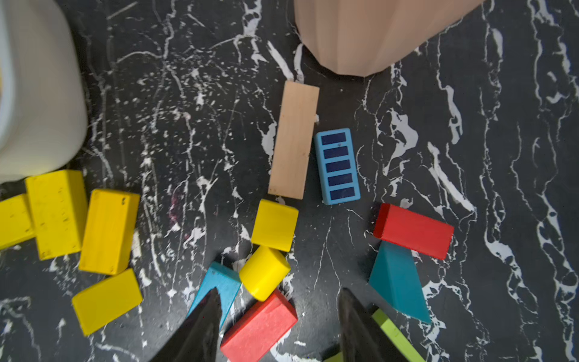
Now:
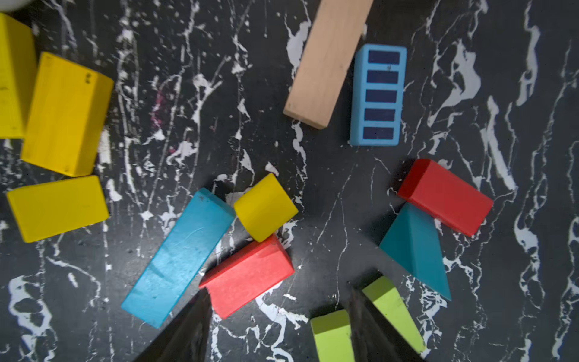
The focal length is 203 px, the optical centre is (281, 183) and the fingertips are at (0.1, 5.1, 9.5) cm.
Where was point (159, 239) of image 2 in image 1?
[183, 311]
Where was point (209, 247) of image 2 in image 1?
[225, 311]
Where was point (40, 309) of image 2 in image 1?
out of view
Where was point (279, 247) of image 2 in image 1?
[281, 300]
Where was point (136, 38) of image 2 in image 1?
[153, 162]
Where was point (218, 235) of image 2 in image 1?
[231, 299]
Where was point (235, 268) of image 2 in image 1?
[247, 326]
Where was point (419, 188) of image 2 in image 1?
[387, 228]
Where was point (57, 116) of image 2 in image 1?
[103, 232]
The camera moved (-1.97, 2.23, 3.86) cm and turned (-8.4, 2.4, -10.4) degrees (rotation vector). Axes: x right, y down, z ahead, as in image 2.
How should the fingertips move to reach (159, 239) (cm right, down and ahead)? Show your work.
In image 1: (183, 311)
Lens distortion: small, but non-square pixels can throw off triangulation
Estimated depth ≈ 14.4 cm
Right of the camera ≈ -8.6 cm
Down from the camera ≈ 3.7 cm
From the fingertips = (right, down, depth) − fingertips = (-8.6, 3.7, 14.4) − (0.1, 5.1, 9.5) = (-8.7, -1.4, 4.9) cm
Between the fingers? no
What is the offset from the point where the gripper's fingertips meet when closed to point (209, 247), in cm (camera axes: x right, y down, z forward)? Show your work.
In image 1: (225, 311)
Lens distortion: small, but non-square pixels can throw off triangulation
Estimated depth ≈ 13.3 cm
Right of the camera ≈ -4.7 cm
Down from the camera ≈ 3.9 cm
From the fingertips = (right, down, depth) − fingertips = (-4.7, 3.9, 13.3) − (0.1, 5.1, 9.5) = (-4.8, -1.2, 3.8) cm
Between the fingers? no
